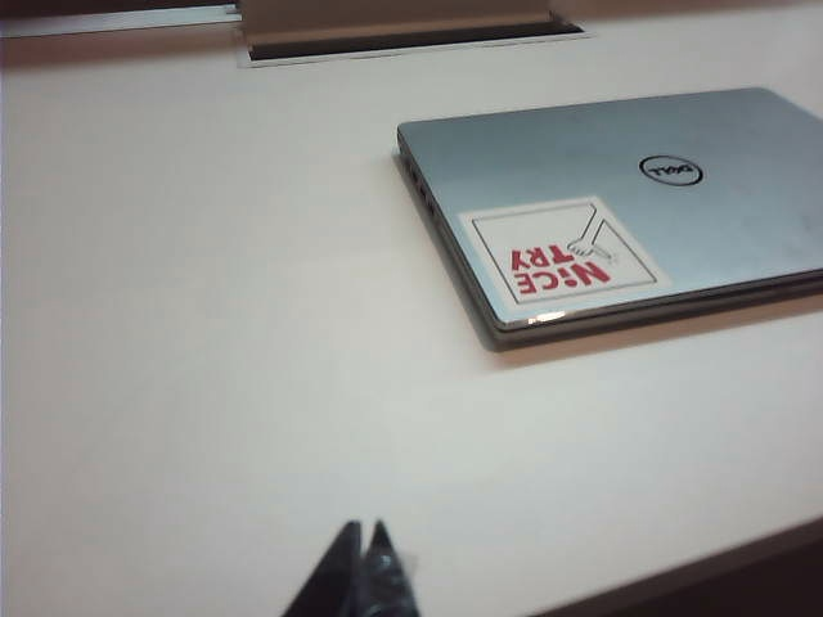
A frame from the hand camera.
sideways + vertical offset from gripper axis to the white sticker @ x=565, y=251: The in-plane displacement from the gripper axis to the white sticker @ x=565, y=251 amounts to 0.09 meters right and 0.05 meters down.
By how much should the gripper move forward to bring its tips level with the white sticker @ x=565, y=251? Roughly 0.23 meters.
